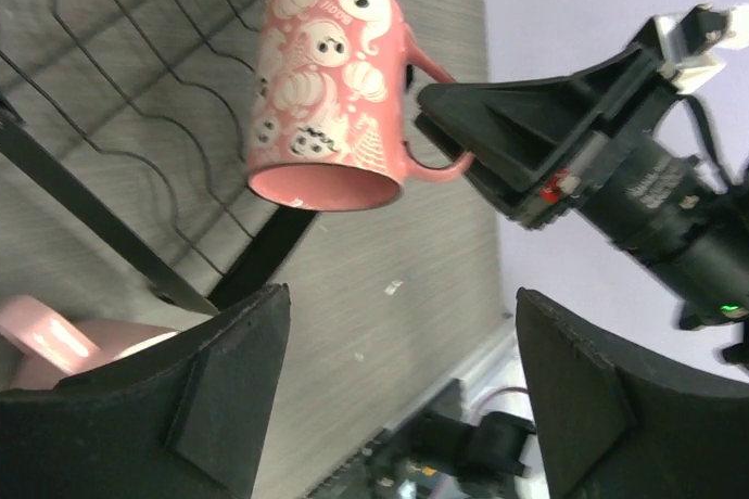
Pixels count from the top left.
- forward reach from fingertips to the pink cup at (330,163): 9.0 centimetres
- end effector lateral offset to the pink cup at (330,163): 3.5 centimetres left
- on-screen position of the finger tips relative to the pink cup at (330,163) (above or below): below
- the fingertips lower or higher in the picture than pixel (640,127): lower
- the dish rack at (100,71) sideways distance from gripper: 17.4 centimetres left
